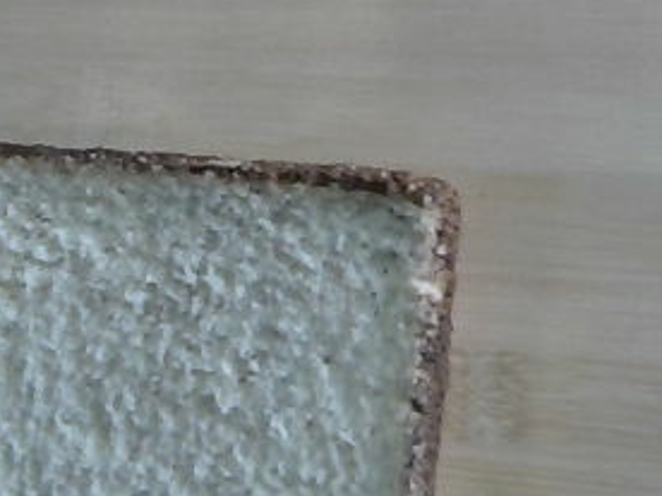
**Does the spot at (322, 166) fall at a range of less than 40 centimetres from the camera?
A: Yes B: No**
A: Yes

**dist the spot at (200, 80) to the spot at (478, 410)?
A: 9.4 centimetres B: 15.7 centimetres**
A: 9.4 centimetres

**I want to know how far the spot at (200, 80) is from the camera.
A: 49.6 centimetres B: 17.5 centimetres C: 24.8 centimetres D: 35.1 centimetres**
C: 24.8 centimetres

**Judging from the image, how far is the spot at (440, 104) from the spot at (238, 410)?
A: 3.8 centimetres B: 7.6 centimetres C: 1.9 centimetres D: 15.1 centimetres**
B: 7.6 centimetres

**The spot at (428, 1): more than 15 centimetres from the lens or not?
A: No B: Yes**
B: Yes

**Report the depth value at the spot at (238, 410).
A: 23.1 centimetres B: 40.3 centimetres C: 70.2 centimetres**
A: 23.1 centimetres

